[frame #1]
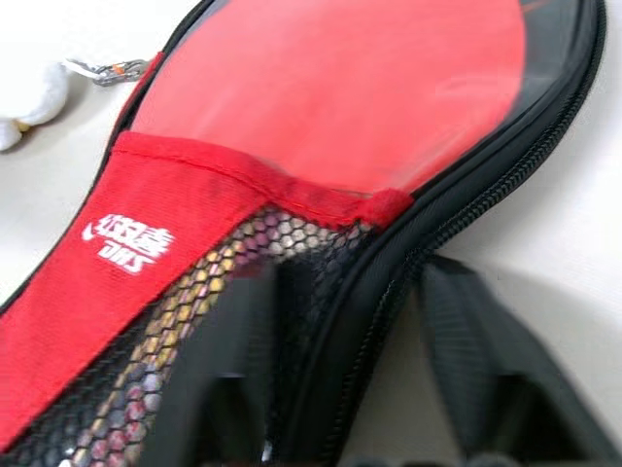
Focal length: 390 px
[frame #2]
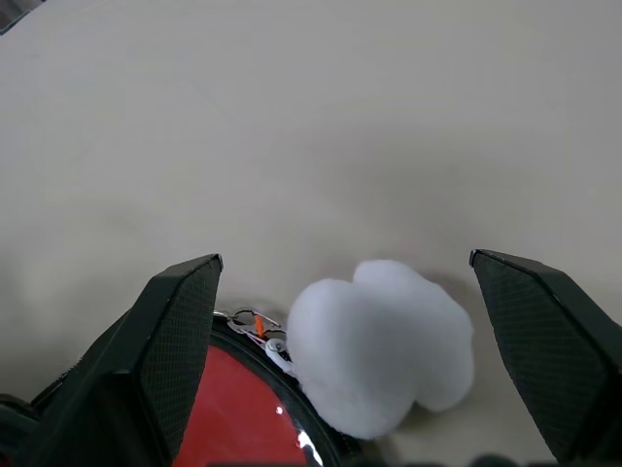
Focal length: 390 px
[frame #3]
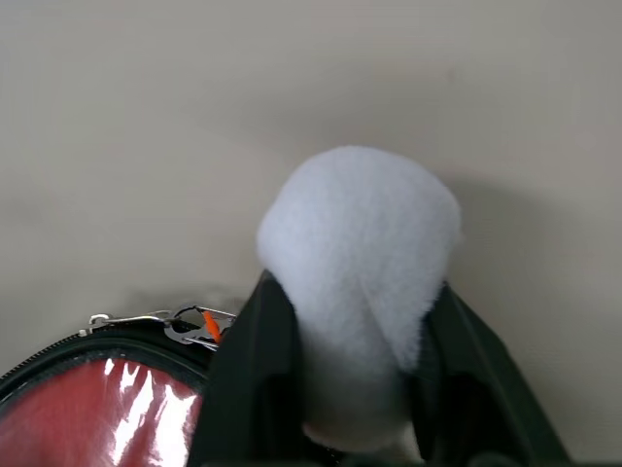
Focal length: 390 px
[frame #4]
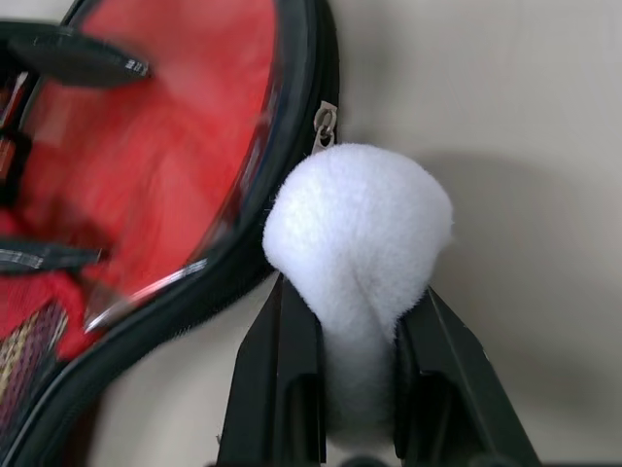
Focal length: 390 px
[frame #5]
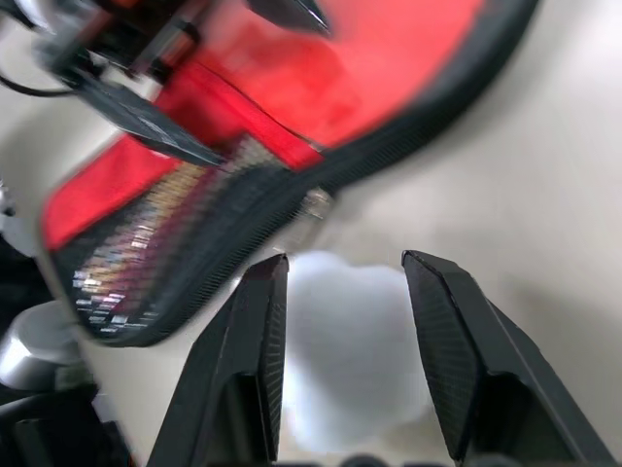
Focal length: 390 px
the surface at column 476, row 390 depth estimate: 6.2 cm
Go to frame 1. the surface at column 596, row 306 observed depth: 8.8 cm
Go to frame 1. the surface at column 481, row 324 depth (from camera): 6.7 cm
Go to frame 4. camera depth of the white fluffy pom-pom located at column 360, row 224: 6.5 cm
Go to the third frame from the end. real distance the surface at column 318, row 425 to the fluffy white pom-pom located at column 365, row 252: 3.4 cm
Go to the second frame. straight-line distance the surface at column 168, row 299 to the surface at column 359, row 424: 6.7 cm
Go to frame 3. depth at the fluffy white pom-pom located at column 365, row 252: 6.8 cm
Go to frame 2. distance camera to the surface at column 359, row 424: 10.6 cm
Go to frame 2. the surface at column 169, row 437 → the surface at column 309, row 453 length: 6.4 cm
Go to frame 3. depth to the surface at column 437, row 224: 7.1 cm
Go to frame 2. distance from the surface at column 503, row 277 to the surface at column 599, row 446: 3.5 cm
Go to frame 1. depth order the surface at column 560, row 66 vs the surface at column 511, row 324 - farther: The surface at column 560, row 66
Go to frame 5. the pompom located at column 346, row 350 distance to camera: 10.1 cm
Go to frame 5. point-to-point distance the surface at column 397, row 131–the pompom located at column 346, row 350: 8.3 cm
